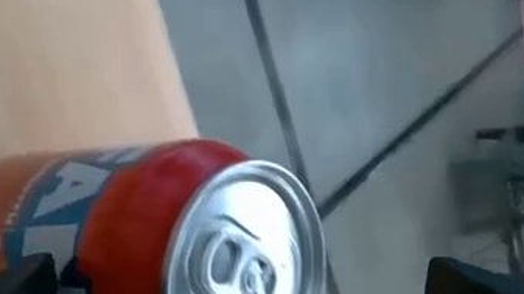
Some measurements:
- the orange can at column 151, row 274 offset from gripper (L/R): 2 cm to the left
